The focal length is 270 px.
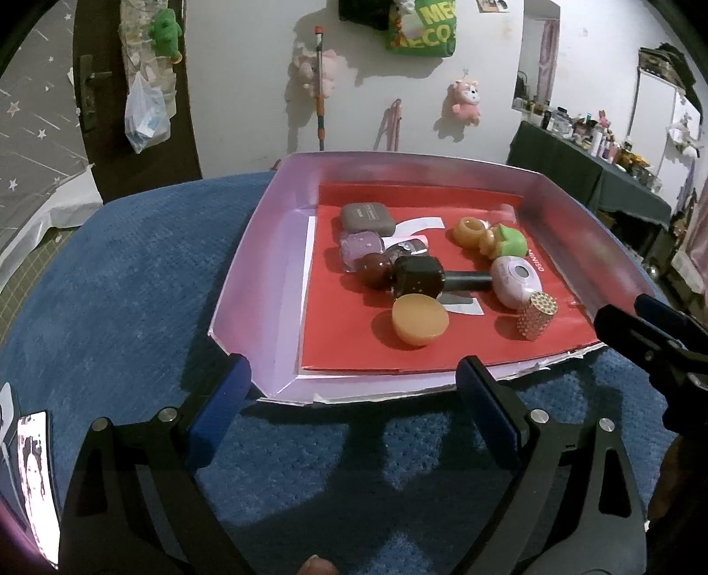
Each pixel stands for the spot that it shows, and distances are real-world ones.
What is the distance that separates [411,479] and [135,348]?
21.3cm

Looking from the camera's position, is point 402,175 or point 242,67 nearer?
point 402,175

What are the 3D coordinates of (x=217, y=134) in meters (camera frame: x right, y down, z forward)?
(-0.716, -0.792, 1.178)

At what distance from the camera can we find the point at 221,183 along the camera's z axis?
364 millimetres

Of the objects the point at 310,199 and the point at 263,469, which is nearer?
the point at 263,469

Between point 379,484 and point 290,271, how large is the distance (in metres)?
0.17

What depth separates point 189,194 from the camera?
1.125 ft

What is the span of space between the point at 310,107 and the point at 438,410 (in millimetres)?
1406

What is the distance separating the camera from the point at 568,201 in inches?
9.16

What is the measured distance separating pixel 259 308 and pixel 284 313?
3.3 cm

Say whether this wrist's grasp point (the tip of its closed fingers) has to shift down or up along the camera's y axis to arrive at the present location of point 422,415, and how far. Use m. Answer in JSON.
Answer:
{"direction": "down", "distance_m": 0.043}

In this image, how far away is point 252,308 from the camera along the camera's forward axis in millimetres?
151

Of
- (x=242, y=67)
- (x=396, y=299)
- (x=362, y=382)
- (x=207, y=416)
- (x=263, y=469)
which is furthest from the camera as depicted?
(x=242, y=67)

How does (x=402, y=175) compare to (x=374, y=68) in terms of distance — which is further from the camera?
(x=374, y=68)

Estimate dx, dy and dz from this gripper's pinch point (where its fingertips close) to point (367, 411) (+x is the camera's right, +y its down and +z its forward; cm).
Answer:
(1.0, 3.9, 1.4)

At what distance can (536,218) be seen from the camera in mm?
296

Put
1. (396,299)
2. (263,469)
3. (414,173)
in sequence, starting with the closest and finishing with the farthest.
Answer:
(263,469) → (396,299) → (414,173)

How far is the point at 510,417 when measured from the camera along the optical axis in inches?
2.62

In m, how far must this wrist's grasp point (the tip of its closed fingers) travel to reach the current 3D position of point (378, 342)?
0.05

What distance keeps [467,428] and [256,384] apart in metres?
0.12

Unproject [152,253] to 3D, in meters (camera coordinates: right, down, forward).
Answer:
(-0.221, -0.032, 0.243)

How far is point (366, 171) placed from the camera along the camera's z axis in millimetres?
275

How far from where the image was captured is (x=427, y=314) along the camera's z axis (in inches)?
6.78

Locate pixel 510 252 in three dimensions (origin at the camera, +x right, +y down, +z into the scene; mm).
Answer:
(144, -27, 216)

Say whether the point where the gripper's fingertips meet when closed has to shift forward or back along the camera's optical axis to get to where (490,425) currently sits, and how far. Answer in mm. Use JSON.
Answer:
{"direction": "back", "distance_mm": 56}

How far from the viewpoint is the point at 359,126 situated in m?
1.24

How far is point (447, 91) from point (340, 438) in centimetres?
153.9
